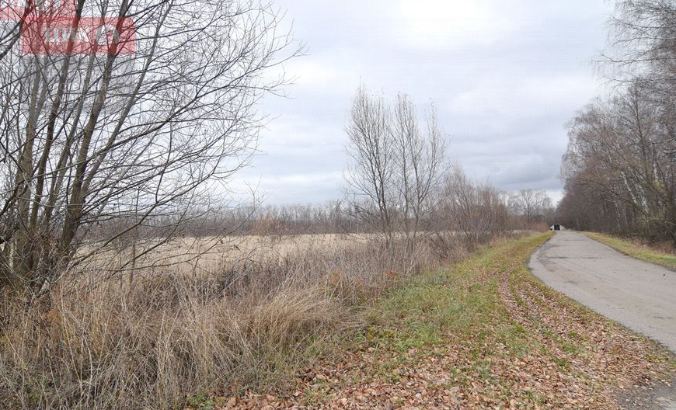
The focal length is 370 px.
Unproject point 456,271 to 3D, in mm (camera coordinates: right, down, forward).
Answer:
(4192, 2354, 13407)

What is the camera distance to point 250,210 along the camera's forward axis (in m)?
6.33

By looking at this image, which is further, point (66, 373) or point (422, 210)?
point (422, 210)

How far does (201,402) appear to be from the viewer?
3.89 metres

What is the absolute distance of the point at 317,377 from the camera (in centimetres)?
465

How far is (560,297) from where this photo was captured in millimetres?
9425

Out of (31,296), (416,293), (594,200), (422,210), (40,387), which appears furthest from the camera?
(594,200)

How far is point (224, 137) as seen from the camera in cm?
529

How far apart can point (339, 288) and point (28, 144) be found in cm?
566

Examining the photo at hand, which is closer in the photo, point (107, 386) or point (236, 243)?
point (107, 386)

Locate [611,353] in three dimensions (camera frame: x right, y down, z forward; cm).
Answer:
(402, 219, 563)

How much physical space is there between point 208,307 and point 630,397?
519cm

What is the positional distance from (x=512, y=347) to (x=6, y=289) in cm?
683

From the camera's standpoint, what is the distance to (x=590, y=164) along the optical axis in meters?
35.7

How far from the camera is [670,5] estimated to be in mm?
13110

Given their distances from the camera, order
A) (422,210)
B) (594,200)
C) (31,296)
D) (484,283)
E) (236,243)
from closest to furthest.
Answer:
(31,296)
(236,243)
(484,283)
(422,210)
(594,200)

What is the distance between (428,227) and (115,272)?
14915 mm

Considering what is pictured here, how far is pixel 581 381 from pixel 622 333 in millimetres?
2547

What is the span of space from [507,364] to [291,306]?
122 inches

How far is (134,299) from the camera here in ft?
16.9

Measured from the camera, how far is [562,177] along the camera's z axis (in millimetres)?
45356

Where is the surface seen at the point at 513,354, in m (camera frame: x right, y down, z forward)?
(2.52, 2.15, 5.48)

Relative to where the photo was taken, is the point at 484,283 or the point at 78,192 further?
the point at 484,283
